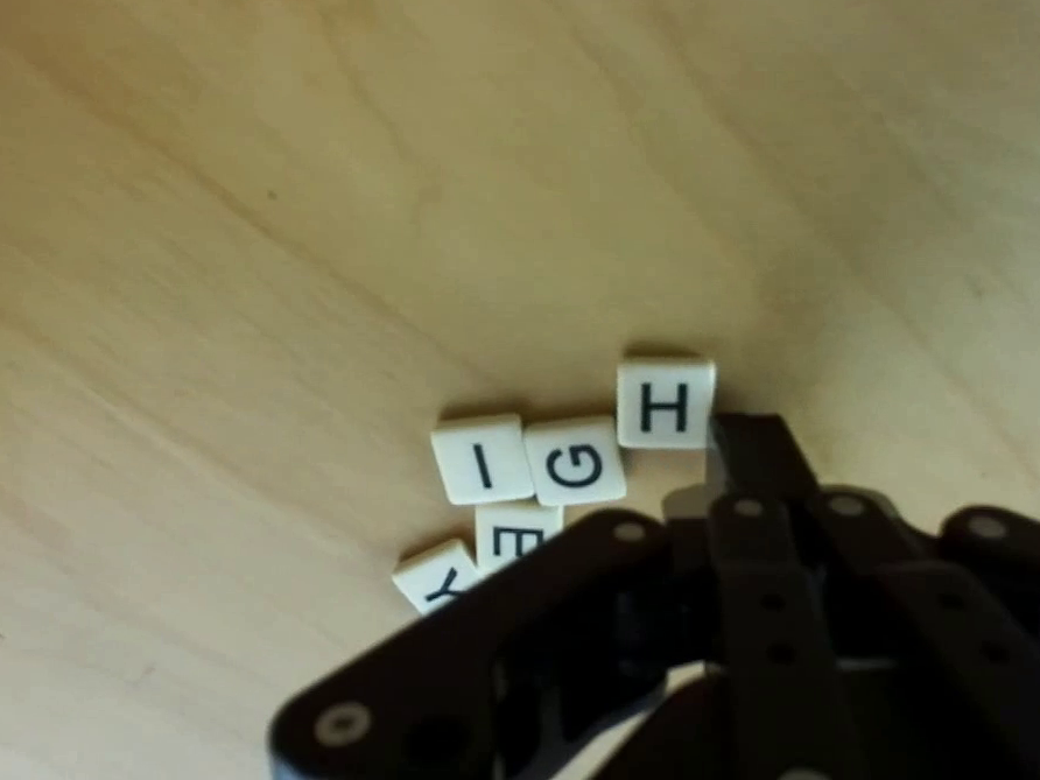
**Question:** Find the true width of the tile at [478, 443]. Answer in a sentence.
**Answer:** It's about 0.7 inches across.

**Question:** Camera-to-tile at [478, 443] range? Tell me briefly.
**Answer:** 6.8 inches from the camera.

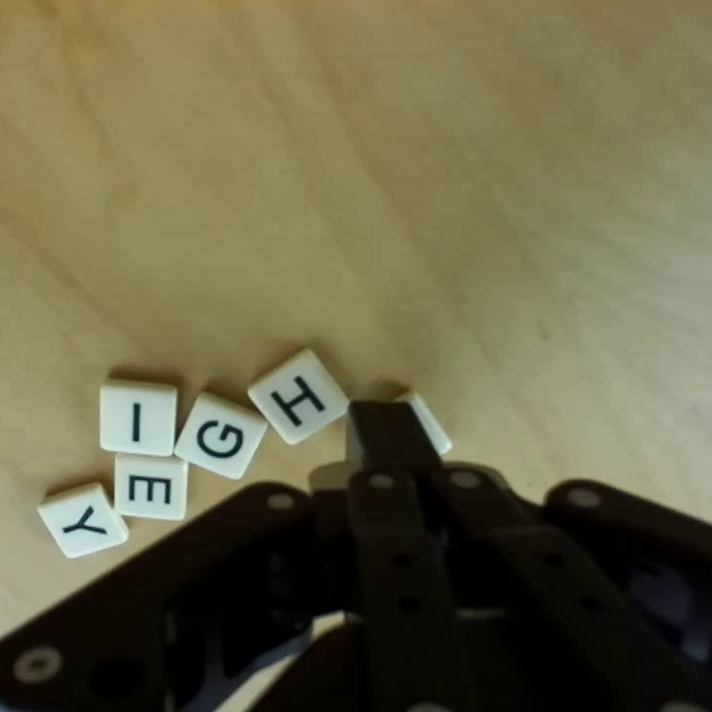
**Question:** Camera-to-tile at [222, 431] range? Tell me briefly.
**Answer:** 7.1 inches from the camera.

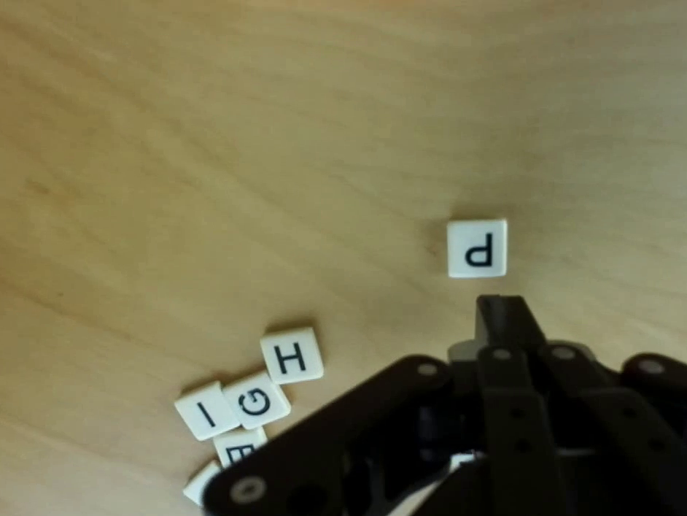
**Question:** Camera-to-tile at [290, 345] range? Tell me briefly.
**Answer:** 7.3 inches from the camera.

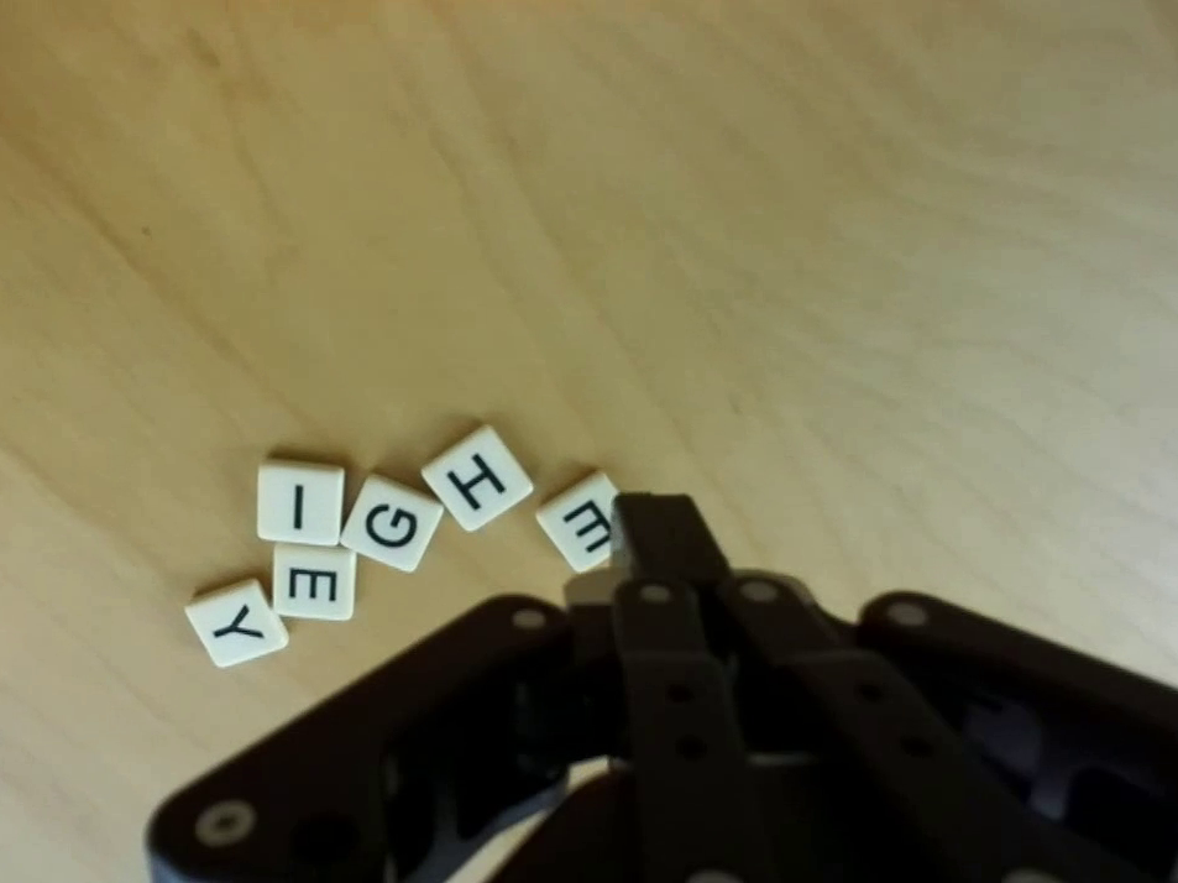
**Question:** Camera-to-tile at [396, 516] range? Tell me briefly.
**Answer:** 8.1 inches from the camera.

